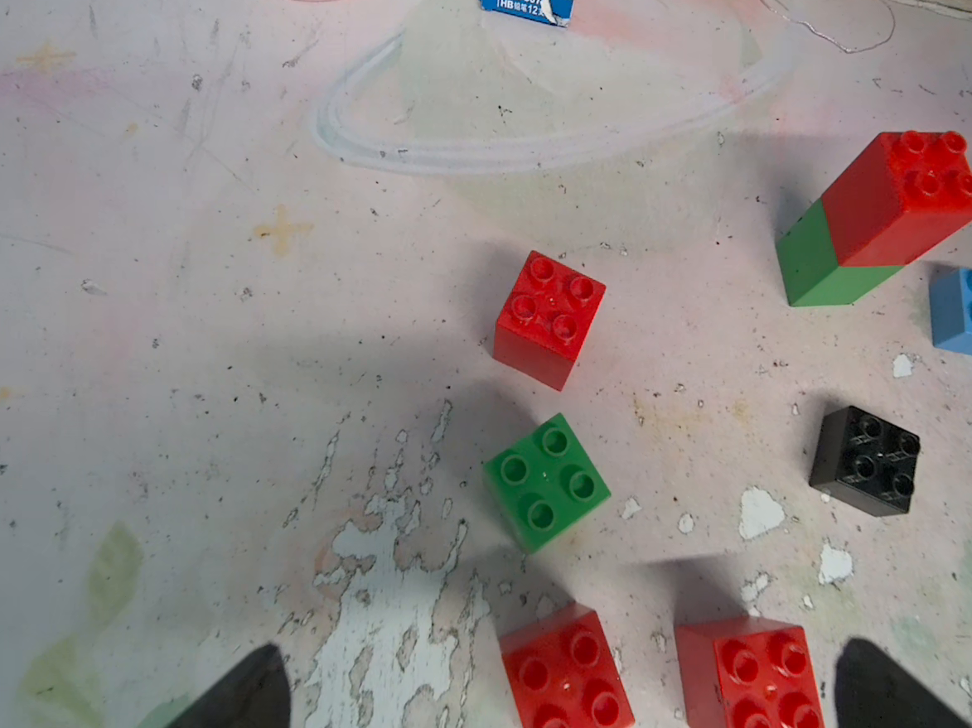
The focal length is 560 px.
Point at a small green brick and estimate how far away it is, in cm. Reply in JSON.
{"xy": [548, 487], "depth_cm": 18.5}
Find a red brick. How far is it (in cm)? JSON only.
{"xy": [571, 701], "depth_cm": 16.8}
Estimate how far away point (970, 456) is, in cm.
25.1
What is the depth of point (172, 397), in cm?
21.8
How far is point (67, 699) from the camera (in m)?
0.184
